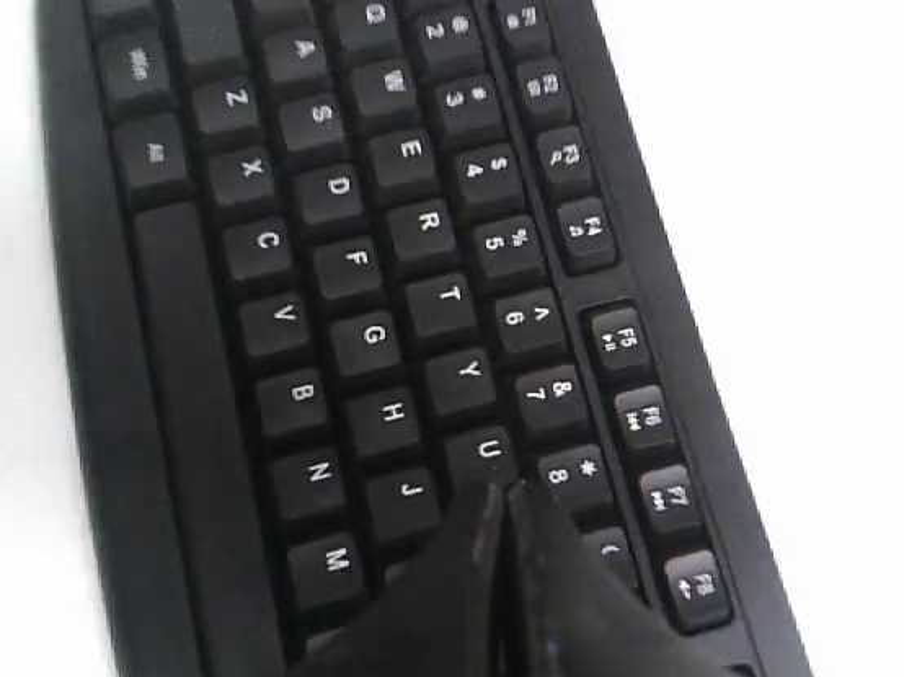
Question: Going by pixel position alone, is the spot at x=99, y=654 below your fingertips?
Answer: yes

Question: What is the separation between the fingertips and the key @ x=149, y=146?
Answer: 5.6 in

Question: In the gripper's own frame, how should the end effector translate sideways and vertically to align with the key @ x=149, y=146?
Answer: left: 3.3 in, up: 2.1 in

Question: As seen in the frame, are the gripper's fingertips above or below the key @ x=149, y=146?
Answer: below

